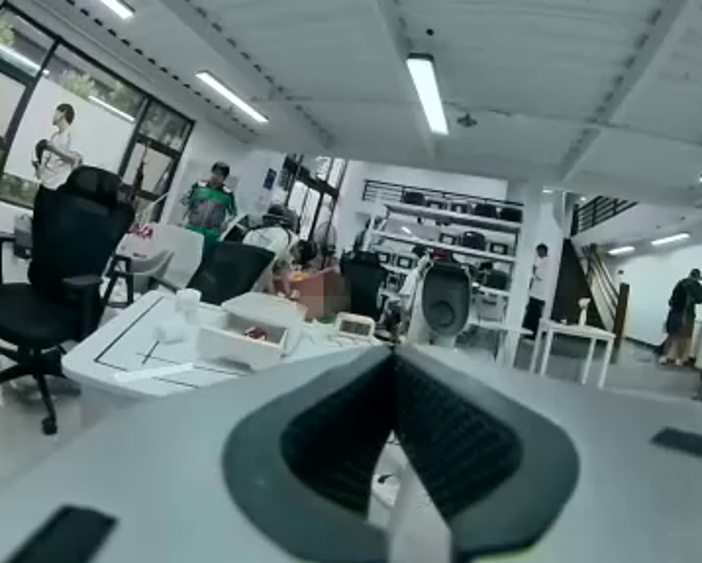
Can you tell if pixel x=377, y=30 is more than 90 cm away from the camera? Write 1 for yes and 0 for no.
1
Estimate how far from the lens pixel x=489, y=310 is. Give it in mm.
Approximately 3508 mm.
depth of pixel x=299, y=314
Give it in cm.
Approximately 91.8 cm.
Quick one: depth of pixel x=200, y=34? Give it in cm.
Approximately 209.9 cm.
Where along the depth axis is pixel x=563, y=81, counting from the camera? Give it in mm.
Approximately 1696 mm.
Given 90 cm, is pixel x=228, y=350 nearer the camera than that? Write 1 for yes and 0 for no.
1
